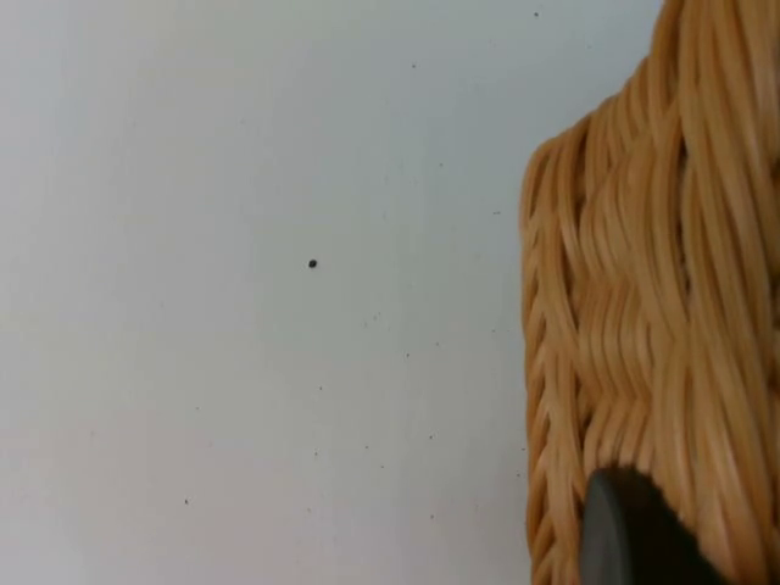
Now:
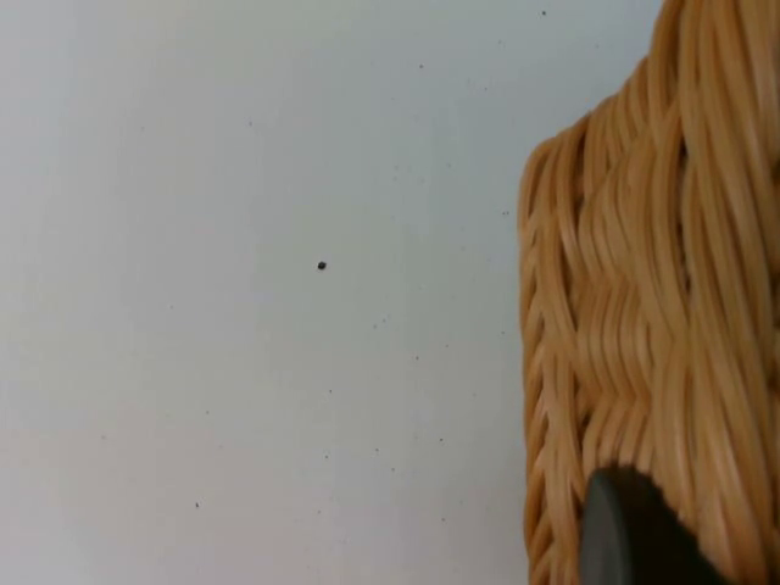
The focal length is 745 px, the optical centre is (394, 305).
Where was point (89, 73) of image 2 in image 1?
[82, 68]
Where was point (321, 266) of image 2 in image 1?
[311, 264]
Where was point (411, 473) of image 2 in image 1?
[401, 473]
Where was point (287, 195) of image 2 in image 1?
[279, 193]
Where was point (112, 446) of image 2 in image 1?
[101, 443]
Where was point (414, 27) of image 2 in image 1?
[410, 26]
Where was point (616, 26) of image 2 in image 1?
[613, 27]
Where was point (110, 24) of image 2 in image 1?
[103, 20]
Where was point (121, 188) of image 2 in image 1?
[112, 184]
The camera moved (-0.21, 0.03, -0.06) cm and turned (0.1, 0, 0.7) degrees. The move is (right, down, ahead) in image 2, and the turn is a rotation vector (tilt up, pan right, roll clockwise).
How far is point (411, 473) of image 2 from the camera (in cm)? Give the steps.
Match in image 1: (401, 473)
Lens distortion: small
Corrected for the turn = (401, 473) rotated by (-0.1, 0, -0.7) degrees = (403, 474)
Parallax in x = 403 - 411 = -8 px, too small to triangulate
Estimated depth ≈ 21.3 cm
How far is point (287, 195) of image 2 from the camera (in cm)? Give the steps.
Match in image 1: (279, 193)
Lens distortion: small
Corrected for the turn = (279, 193) rotated by (-0.1, 0, -0.7) degrees = (278, 196)
Parallax in x = 278 - 287 = -9 px, too small to triangulate
Estimated depth ≈ 20.4 cm
